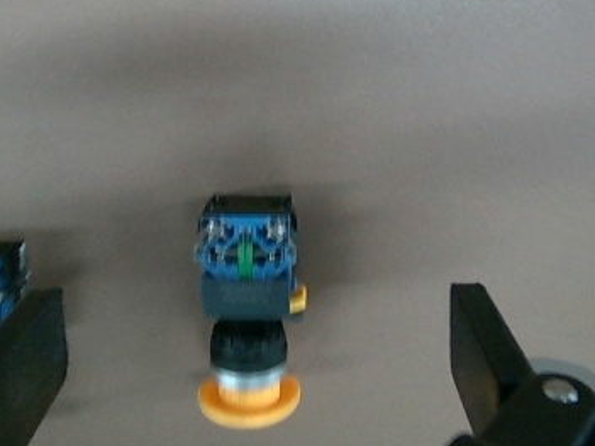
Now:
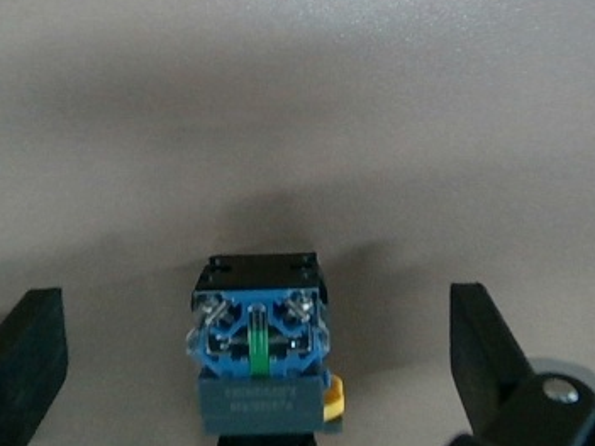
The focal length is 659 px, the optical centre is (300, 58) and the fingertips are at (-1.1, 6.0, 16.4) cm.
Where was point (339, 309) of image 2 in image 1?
[307, 237]
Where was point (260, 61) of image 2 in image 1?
[259, 38]
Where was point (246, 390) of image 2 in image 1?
[235, 288]
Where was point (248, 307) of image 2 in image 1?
[238, 229]
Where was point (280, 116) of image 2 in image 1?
[272, 85]
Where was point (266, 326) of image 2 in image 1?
[251, 243]
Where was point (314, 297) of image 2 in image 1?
[287, 224]
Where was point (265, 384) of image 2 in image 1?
[249, 284]
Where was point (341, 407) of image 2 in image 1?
[303, 305]
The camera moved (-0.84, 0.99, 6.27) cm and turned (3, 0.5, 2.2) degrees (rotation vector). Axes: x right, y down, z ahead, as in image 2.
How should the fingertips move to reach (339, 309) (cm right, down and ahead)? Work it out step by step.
Match in image 1: (307, 237)
Lens distortion: small
With the camera's turn undone = (307, 237) rotated by (-3, -0.5, -2.2) degrees = (309, 274)
Disparity in y = 274 − 309 = -35 px
Pixels from centre = 274 − 58 = 216 px
Depth = (focal length × move down − pixels from centre × move ahead) ÷ disparity = (659 × 0.99 − 216 × 6.27) ÷ (-35) = (652.41 − 1354.32) ÷ (-35) = -701.91 ÷ (-35) = 20.1 cm
Right of the camera = (x − centre x) × depth ÷ focal length = (339 − 300) × 20.1 ÷ 659 = 1.2 cm
Down from the camera = (y − centre y) × depth ÷ focal length = (309 − 58) × 20.1 ÷ 659 = 7.7 cm
From the fingertips = (right, down, depth) − fingertips = (1.2, 7.7, 20.1) − (-1.1, 6.0, 16.4) = (2.3, 1.7, 3.7) cm
Between the fingers? no
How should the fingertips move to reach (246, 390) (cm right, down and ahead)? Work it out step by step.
Match in image 1: (235, 288)
Lens distortion: small
With the camera's turn undone = (235, 288) rotated by (-3, -0.5, -2.2) degrees = (238, 330)
Disparity in y = 330 − 390 = -60 px
Pixels from centre = 330 − 58 = 272 px
Depth = (focal length × move down − pixels from centre × move ahead) ÷ disparity = (659 × 0.99 − 272 × 6.27) ÷ (-60) = (652.41 − 1705.44) ÷ (-60) = -1053.03 ÷ (-60) = 17.6 cm
Right of the camera = (x − centre x) × depth ÷ focal length = (246 − 300) × 17.6 ÷ 659 = -1.4 cm
Down from the camera = (y − centre y) × depth ÷ focal length = (390 − 58) × 17.6 ÷ 659 = 8.9 cm
From the fingertips = (right, down, depth) − fingertips = (-1.4, 8.9, 17.6) − (-1.1, 6.0, 16.4) = (-0.3, 2.9, 1.2) cm
Between the fingers? no
